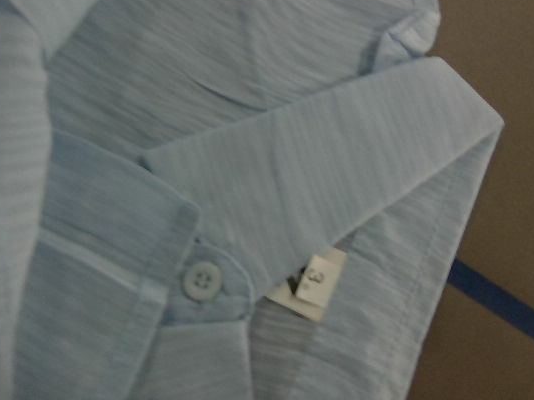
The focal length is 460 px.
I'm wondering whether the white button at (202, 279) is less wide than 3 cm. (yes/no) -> Yes.
